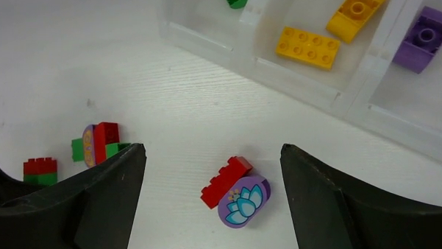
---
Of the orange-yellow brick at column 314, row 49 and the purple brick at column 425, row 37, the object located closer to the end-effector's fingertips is the orange-yellow brick.
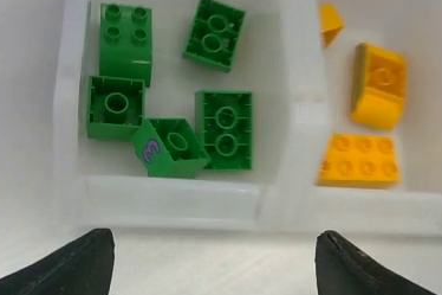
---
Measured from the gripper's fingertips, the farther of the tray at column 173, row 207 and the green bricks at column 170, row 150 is the green bricks.
